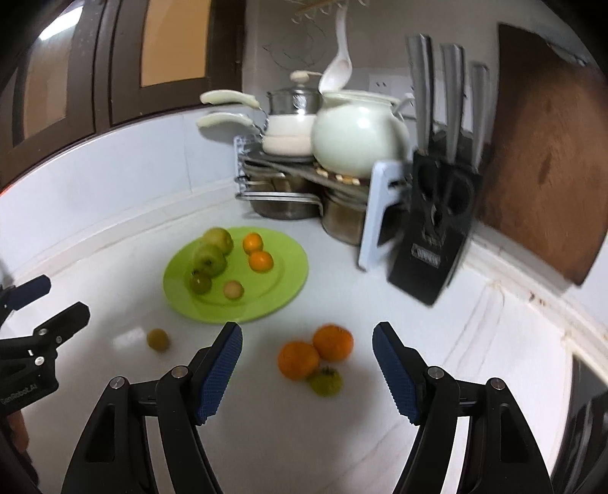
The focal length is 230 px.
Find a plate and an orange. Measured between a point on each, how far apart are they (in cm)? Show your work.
Plate: at (269, 290), depth ≈ 30.9 cm
Orange: at (298, 357), depth ≈ 20.1 cm
Difference across the image ≈ 6.5 cm
Depth difference = 30.9 - 20.1 = 10.8 cm
Straight-line distance = √(difference across the image² + depth difference²) = √(6.5² + 10.8²) = 12.6 cm
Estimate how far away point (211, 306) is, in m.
0.273
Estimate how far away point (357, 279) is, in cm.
34.6
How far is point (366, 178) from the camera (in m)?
0.317
